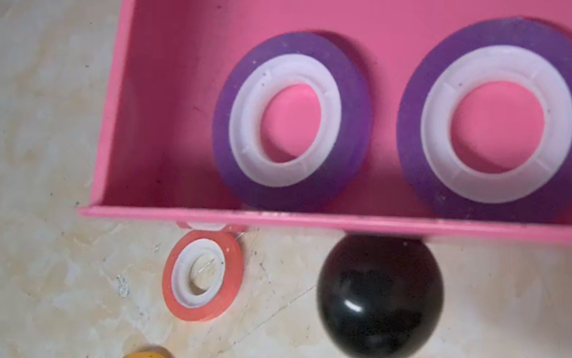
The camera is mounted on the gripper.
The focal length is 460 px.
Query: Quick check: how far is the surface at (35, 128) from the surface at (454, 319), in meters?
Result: Somewhere around 0.388 m.
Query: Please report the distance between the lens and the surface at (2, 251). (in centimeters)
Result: 42.0 cm from the camera.
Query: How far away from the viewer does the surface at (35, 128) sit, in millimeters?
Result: It's 454 mm away.
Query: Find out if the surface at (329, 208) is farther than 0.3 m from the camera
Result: No
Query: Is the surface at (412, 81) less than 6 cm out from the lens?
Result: No
